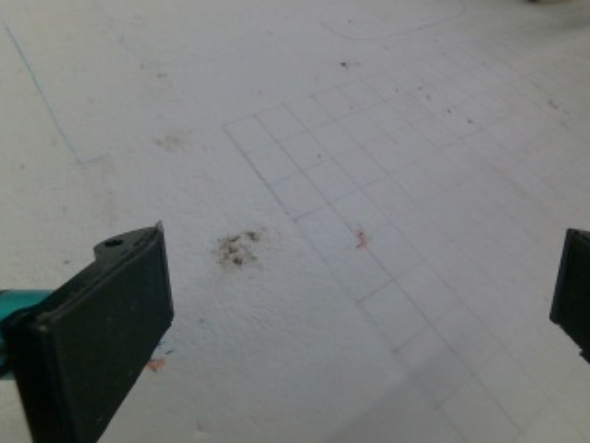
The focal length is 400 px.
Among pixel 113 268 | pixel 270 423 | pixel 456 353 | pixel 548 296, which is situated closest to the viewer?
pixel 113 268

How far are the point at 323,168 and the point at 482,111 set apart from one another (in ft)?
0.43

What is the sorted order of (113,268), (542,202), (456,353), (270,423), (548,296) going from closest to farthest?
(113,268) → (270,423) → (456,353) → (548,296) → (542,202)

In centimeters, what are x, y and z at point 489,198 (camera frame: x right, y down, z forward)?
(10.8, -1.3, 21.4)

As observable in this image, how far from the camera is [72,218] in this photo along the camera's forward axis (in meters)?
0.18

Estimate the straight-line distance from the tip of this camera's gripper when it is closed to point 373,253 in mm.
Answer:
75

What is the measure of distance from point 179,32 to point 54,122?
11.1 centimetres

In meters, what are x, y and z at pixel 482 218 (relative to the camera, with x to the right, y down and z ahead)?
(0.099, -0.001, 0.204)

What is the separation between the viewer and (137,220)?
18.3 cm

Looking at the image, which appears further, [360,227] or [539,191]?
[539,191]

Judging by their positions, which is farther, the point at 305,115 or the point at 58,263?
the point at 305,115

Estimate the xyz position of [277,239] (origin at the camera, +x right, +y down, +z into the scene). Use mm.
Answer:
(-8, 8, 184)

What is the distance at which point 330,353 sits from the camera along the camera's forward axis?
0.15m

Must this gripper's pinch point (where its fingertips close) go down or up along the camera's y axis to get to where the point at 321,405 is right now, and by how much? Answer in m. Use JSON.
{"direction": "down", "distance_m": 0.058}

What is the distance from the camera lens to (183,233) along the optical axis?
0.593 feet

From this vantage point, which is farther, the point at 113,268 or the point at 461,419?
the point at 461,419

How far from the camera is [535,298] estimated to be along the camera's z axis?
0.584 ft

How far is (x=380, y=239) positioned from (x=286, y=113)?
3.90 inches

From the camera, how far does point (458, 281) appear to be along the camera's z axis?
0.18 metres

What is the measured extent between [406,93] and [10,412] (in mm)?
257

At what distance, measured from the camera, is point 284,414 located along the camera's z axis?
14.0cm

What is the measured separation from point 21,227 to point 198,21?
191mm

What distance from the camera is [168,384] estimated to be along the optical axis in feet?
0.47

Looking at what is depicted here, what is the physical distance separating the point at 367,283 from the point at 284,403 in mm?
61

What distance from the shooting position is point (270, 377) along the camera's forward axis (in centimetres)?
14.7

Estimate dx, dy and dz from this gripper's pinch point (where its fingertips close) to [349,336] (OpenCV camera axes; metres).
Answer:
(0.005, 0.039, 0.047)

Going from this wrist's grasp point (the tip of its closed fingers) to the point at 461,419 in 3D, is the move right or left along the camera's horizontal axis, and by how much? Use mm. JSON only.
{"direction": "right", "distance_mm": 45}
